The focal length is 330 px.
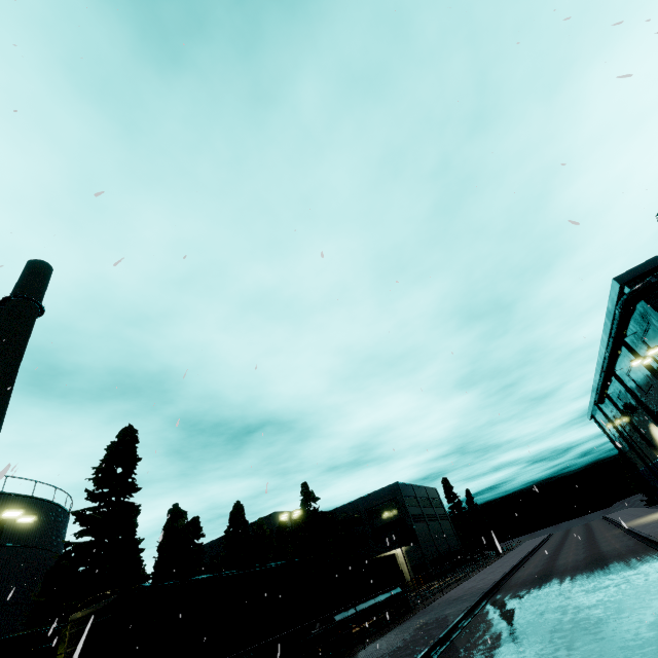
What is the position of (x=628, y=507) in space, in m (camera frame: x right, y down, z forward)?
(67.47, 40.16, 74.06)

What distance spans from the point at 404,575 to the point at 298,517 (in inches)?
788

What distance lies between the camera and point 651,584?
13.8 meters

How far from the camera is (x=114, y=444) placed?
2544 cm

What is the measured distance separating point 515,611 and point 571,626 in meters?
6.29

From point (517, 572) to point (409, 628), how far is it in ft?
59.9

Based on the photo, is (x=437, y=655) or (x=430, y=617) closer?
(x=437, y=655)

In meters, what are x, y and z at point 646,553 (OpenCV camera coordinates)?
(19.54, 13.84, 20.27)

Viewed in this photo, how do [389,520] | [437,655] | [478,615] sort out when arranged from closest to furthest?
[437,655], [478,615], [389,520]

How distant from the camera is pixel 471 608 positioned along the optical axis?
20.2m

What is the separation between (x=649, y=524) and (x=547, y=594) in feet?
72.7

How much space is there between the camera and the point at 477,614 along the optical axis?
1930 cm

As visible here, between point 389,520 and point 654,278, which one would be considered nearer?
point 654,278

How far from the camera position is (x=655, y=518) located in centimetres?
3412

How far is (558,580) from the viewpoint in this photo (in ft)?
69.4

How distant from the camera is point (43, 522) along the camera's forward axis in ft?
78.8

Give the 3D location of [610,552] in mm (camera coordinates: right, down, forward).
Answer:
(21367, 16992, 25000)

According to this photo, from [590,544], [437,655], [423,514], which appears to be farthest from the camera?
[423,514]

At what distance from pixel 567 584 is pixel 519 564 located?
70.4ft

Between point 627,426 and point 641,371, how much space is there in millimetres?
20856

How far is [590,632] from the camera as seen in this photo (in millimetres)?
10828

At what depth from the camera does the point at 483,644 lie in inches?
528

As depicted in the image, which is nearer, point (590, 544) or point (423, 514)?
point (590, 544)
